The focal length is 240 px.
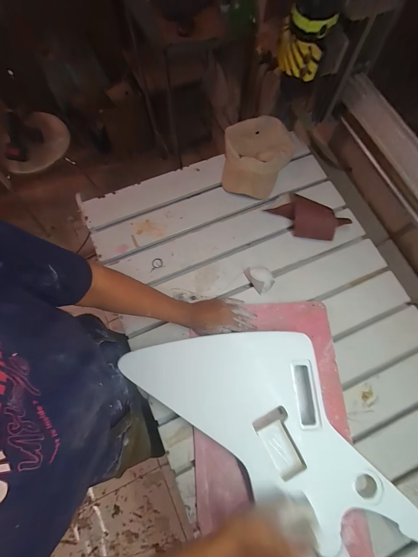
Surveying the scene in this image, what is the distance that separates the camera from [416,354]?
55.1 centimetres

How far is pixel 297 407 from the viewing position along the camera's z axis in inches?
18.73

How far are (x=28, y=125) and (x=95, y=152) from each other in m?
0.514

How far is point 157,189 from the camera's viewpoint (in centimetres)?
72.6

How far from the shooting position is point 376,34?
49.9 centimetres

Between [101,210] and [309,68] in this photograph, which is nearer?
[309,68]

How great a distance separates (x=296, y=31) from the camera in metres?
0.461

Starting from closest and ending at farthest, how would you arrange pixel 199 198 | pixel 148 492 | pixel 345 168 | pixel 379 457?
1. pixel 379 457
2. pixel 199 198
3. pixel 345 168
4. pixel 148 492

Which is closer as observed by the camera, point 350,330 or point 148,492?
point 350,330

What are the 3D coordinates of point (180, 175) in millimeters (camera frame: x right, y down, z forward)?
(-78, -290, 728)

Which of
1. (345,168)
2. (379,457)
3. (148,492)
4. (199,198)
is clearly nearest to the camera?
(379,457)

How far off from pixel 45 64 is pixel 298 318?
1612 mm

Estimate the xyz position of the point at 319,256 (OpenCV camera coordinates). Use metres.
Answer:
(0.300, -0.057, 0.649)

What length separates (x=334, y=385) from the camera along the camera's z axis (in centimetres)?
52.5

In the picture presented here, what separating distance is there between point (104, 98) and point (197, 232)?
47.19 inches

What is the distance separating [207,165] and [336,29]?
37.4cm

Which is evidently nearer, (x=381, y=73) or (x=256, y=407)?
(x=256, y=407)

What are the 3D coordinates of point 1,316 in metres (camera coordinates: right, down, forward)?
(-0.228, 0.044, 0.275)

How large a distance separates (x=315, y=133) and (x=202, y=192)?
19.36 inches

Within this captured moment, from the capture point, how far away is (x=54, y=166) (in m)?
1.628

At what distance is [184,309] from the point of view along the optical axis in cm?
52.6

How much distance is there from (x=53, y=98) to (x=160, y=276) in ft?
4.622

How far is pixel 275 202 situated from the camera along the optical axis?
670mm
